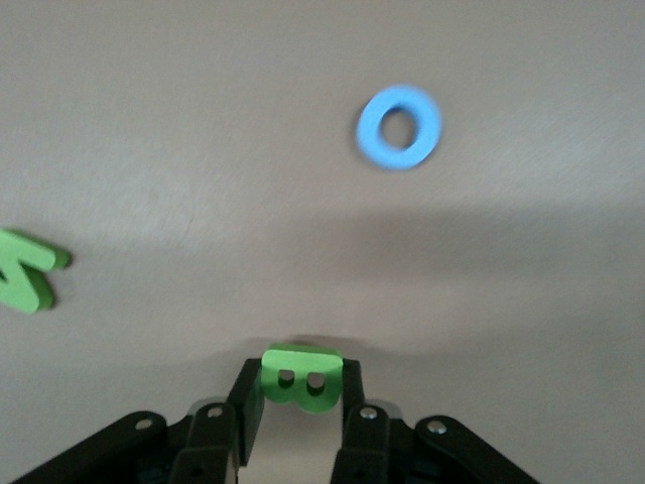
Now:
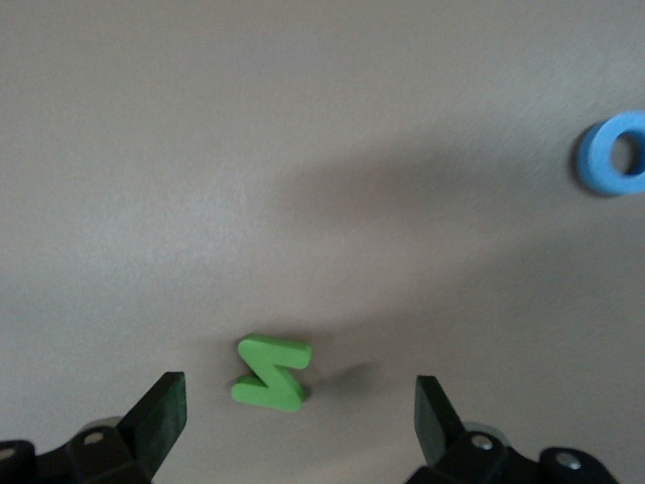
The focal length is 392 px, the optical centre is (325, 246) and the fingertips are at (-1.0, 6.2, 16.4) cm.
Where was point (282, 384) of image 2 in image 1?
[24, 282]
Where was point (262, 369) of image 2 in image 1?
[5, 263]
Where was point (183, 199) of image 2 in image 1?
out of view
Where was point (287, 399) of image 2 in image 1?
[27, 299]
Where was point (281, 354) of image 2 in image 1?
[30, 252]
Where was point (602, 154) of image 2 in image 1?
[372, 129]
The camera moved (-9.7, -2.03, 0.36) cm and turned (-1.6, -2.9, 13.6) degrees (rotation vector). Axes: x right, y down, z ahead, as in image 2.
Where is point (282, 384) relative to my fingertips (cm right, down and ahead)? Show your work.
Same point in image 1: (24, 282)
Lens distortion: small
With the camera's turn undone = (24, 282) rotated by (1.6, 2.9, -13.6) degrees = (70, 335)
Disparity in x = 70 − 282 = -212 px
Pixels from centre = 70 − 325 = -255 px
Depth = (focal length × move right − pixels from centre × move ahead) ÷ disparity = (392 × (-9.7) − (-255) × 0.36) ÷ (-212) = (-3802.4 − (-91.8)) ÷ (-212) = -3710.6 ÷ (-212) = 17.5 cm
Right of the camera = (x − centre x) × depth ÷ focal length = (282 − 325) × 17.5 ÷ 392 = -1.9 cm
Down from the camera = (y − centre y) × depth ÷ focal length = (384 − 246) × 17.5 ÷ 392 = 6.2 cm
Offset = (right, down, depth) − fingertips = (-1.9, 6.2, 17.5) − (-1.0, 6.2, 16.4) = (-0.9, 0.0, 1.1) cm
Between the fingers? maybe
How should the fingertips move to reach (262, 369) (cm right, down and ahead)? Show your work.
Same point in image 1: (5, 263)
Lens distortion: small
With the camera's turn undone = (5, 263) rotated by (1.6, 2.9, -13.6) degrees = (49, 321)
Disparity in x = 49 − 262 = -213 px
Pixels from centre = 49 − 325 = -276 px
Depth = (focal length × move right − pixels from centre × move ahead) ÷ disparity = (392 × (-9.7) − (-276) × 0.36) ÷ (-213) = (-3802.4 − (-99.36)) ÷ (-213) = -3703.04 ÷ (-213) = 17.4 cm
Right of the camera = (x − centre x) × depth ÷ focal length = (262 − 325) × 17.4 ÷ 392 = -2.8 cm
Down from the camera = (y − centre y) × depth ÷ focal length = (369 − 246) × 17.4 ÷ 392 = 5.5 cm
Offset = (right, down, depth) − fingertips = (-2.8, 5.5, 17.4) − (-1.0, 6.2, 16.4) = (-1.8, -0.7, 1.0) cm
Between the fingers? maybe
